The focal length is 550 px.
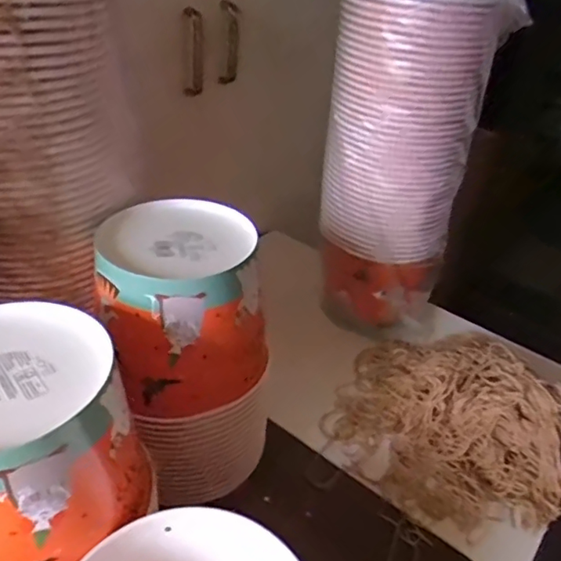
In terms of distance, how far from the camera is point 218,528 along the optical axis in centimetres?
38.2

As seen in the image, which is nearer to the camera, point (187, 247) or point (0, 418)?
point (0, 418)

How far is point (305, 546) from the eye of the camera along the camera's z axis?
0.527m

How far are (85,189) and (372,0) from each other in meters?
0.341

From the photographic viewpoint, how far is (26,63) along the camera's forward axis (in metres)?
0.377

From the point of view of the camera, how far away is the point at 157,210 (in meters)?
0.493

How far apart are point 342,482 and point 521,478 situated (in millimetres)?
185

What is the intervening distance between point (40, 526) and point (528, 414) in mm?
486

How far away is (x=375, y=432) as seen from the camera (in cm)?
62.6

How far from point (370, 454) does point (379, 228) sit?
264 mm

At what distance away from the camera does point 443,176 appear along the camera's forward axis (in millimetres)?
660

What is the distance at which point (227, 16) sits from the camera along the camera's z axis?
2.394ft

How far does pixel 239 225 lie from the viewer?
1.573ft

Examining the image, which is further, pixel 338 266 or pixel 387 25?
pixel 338 266

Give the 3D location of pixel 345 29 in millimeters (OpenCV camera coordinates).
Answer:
(70, -273, 590)

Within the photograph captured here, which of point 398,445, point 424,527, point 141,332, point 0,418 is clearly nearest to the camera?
point 0,418

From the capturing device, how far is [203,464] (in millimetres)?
539

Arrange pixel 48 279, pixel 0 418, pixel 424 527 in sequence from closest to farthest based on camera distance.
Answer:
pixel 0 418 < pixel 48 279 < pixel 424 527

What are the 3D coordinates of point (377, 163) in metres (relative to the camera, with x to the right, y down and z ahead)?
(0.112, -0.135, 0.625)

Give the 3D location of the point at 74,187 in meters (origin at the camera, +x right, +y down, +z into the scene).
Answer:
(-0.164, -0.074, 0.441)

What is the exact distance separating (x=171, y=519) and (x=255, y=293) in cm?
18.2

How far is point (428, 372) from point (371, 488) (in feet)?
0.526

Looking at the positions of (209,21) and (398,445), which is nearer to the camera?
(398,445)
